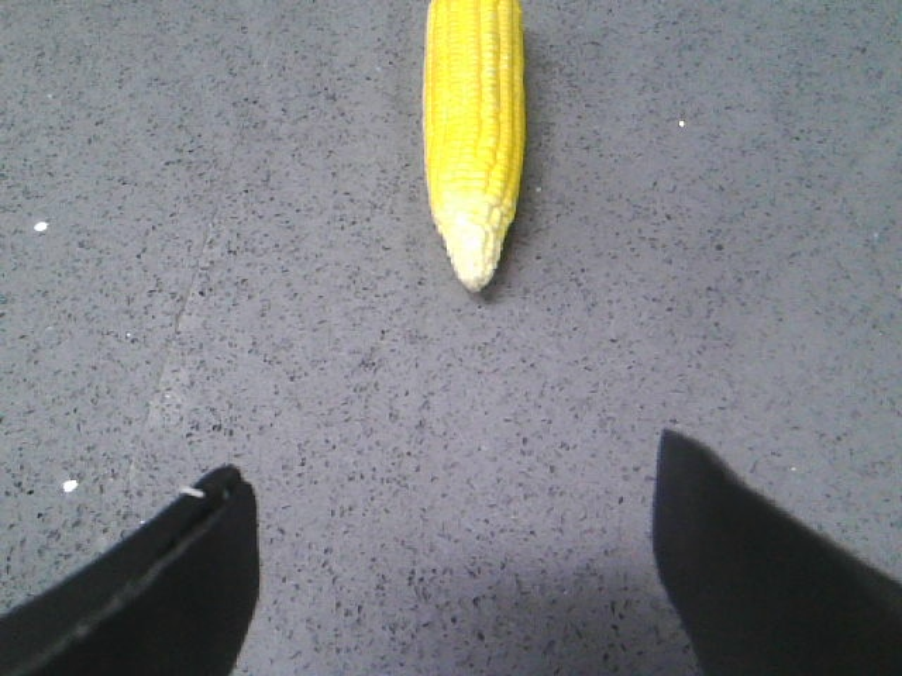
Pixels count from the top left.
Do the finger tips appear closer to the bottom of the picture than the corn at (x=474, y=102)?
Yes.
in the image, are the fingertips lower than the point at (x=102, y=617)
No.
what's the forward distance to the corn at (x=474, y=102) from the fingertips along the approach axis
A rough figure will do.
23 centimetres in the pointing direction.
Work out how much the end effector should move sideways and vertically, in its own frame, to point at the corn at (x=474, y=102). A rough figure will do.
Go 1 centimetre to the right and 5 centimetres up.
